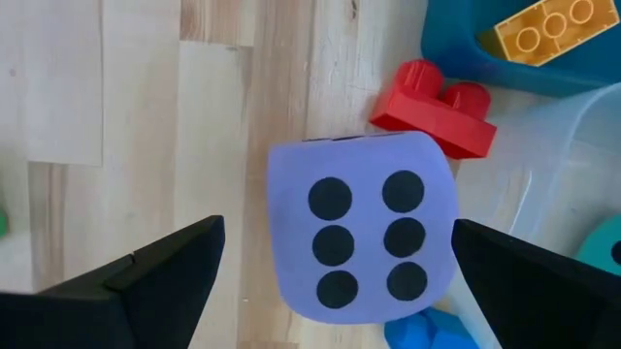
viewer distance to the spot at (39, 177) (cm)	19.1
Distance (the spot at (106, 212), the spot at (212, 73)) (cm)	11.0
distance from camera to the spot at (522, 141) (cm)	20.9
